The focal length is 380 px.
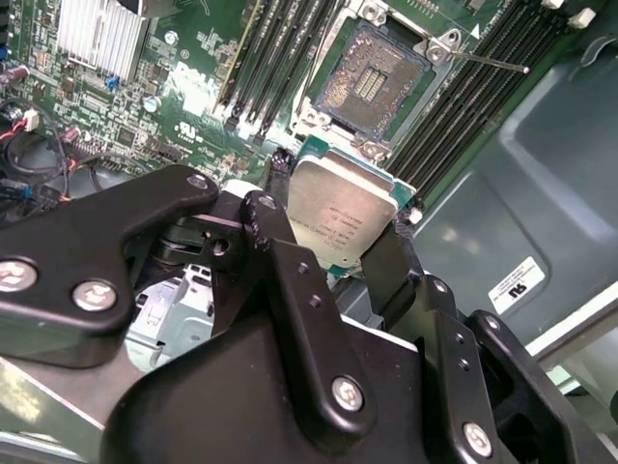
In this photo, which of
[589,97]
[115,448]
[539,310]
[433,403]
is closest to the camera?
[115,448]

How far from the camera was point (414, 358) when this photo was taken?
9.2 centimetres

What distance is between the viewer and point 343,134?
0.257 m

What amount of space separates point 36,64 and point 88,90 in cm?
3.3

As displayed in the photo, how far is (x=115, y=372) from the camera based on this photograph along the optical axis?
6.2 centimetres

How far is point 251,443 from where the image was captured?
5.6 cm

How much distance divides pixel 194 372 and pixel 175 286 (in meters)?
0.268

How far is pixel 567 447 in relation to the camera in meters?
0.082

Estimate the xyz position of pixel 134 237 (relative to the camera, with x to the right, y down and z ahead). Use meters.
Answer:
(-0.036, 0.002, 0.080)

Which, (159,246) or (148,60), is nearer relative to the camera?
(159,246)

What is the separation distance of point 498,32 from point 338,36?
3.66 inches

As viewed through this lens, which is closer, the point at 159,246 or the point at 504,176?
the point at 159,246

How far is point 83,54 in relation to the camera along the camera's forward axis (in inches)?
9.16

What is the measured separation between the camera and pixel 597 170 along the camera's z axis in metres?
0.178

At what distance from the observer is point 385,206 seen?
143 millimetres

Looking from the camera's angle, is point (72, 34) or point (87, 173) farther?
point (87, 173)

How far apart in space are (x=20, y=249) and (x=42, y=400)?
0.079ft

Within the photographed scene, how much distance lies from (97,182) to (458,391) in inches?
11.56

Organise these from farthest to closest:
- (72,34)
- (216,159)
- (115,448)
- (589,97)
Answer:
(216,159)
(72,34)
(589,97)
(115,448)

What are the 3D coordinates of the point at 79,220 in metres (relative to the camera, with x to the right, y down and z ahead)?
(-0.044, -0.002, 0.073)

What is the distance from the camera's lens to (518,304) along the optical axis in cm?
18.4

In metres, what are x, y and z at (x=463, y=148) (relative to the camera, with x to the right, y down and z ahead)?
(0.107, -0.056, 0.262)

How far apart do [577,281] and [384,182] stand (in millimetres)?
95
